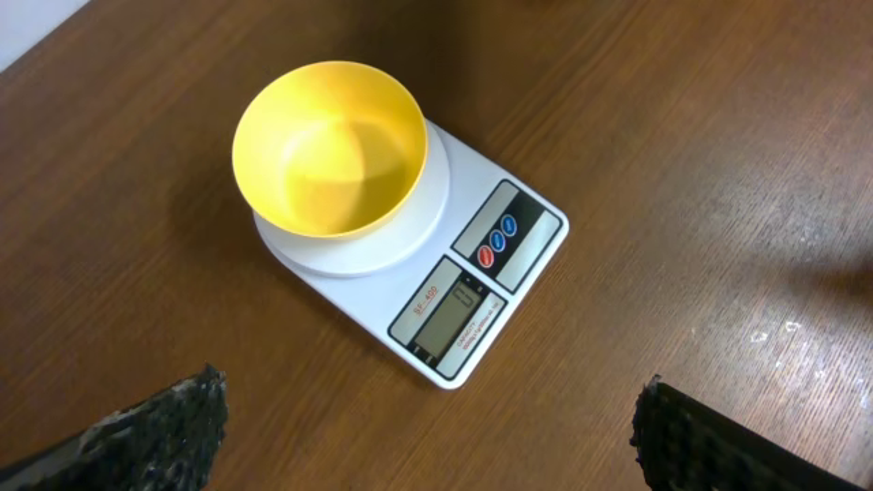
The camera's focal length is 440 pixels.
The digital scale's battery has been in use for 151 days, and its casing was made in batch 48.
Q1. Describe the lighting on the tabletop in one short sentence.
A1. The light is uneven, with a bright glare on the right side of the table.

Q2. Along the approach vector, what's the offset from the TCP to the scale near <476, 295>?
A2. 19.3 cm

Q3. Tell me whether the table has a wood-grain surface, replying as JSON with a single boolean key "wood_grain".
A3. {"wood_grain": true}

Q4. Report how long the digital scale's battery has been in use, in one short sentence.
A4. The scale's battery has been in use for 151 days.

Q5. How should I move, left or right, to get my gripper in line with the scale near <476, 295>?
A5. Right

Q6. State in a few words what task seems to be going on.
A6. Weighing with a kitchen scale

